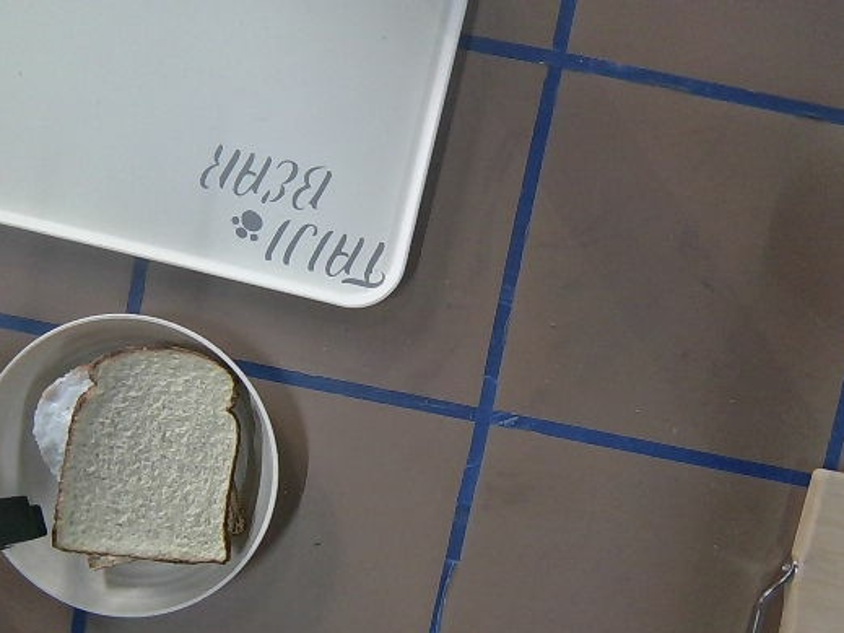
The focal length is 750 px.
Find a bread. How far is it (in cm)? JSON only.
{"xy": [145, 488], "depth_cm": 48.3}
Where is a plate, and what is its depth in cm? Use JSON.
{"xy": [134, 589], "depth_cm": 51.4}
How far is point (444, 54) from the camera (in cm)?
48.6
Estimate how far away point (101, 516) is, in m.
0.480
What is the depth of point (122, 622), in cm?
52.4
